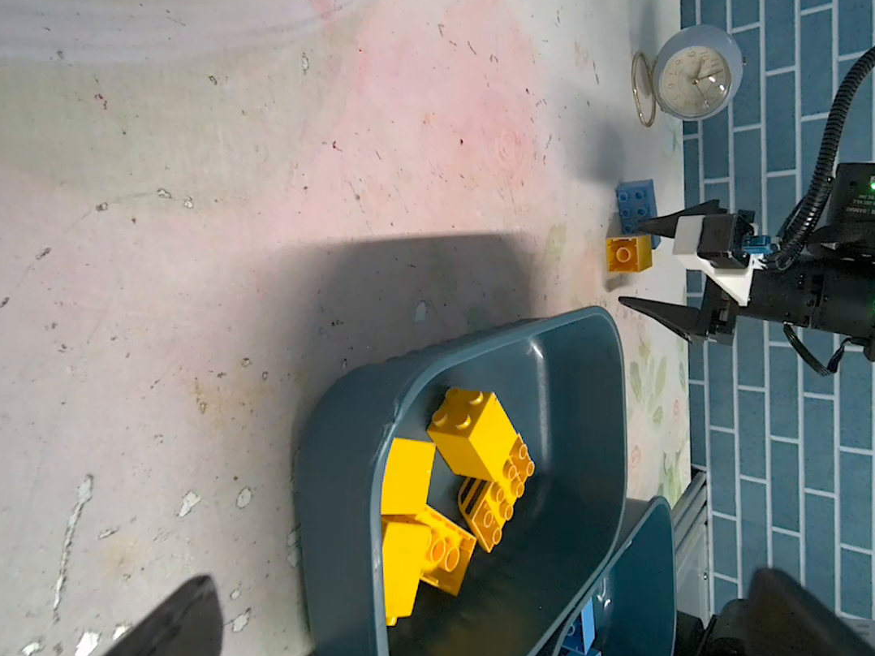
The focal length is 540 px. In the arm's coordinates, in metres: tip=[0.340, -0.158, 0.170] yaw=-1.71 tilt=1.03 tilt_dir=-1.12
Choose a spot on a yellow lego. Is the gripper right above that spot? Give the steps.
Yellow lego: pixel (407, 473)
Going straight down, the gripper lands at: (94, 449)
Gap right in the image ≈ 0.117 m
Gap up in the image ≈ -0.031 m
Image right, in the arm's axes = (cos(yaw), sin(yaw)) = (cos(-1.71), sin(-1.71)) = (-0.139, -0.990)
Image up, in the arm's axes = (-sin(yaw), cos(yaw)) = (0.990, -0.139)
Move = gap right × image right + gap up × image up = 0.117 × (-0.139, -0.990) + (-0.031) × (0.990, -0.139) = (-0.047, -0.112) m
Goal = tip + move = (0.340, -0.158) + (-0.047, -0.112) = (0.293, -0.270) m
Distance to move = √((-0.047)² + (-0.112)²) = 0.121 m
Lined up (within 0.02 m)? 0.121 ≥ 0.02, so no
